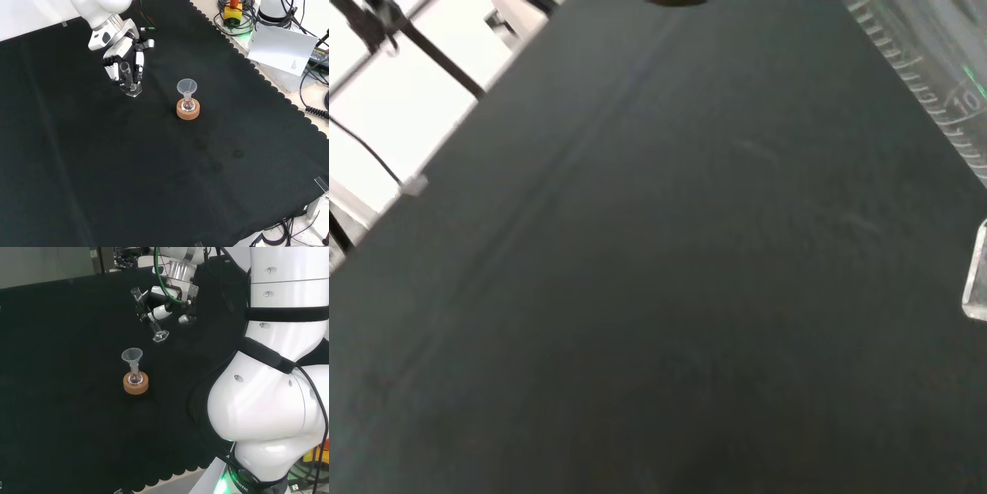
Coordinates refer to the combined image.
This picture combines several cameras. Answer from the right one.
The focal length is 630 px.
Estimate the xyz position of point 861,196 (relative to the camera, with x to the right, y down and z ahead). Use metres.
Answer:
(0.084, -0.021, 0.264)

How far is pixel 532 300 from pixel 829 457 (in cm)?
20.5

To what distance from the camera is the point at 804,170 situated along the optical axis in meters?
0.29

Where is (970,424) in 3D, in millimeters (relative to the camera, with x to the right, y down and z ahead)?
(90, 51, 183)

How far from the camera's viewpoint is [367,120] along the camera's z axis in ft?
7.07

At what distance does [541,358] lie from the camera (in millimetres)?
317

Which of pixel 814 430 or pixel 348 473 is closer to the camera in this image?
pixel 814 430

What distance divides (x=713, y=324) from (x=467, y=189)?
31.8 cm

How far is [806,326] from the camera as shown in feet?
0.78

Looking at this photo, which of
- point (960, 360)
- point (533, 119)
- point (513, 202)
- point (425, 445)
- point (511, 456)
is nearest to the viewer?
point (960, 360)

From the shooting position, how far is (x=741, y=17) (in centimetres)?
43.1

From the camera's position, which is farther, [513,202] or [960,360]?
[513,202]

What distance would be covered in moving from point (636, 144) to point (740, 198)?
0.12m

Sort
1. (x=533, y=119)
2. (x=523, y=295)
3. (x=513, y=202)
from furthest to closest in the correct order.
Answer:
1. (x=533, y=119)
2. (x=513, y=202)
3. (x=523, y=295)

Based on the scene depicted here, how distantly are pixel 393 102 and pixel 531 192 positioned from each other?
6.608ft

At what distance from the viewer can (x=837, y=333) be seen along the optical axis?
0.23 m

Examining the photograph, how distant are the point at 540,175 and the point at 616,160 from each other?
0.08 metres

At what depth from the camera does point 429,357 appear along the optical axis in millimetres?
381

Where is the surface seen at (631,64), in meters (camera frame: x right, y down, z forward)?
(-0.022, -0.141, 0.486)

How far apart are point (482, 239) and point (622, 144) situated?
0.398ft

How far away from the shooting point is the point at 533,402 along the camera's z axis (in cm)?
30.0

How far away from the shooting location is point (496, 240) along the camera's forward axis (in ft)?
1.41

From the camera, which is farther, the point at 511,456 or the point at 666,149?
the point at 666,149
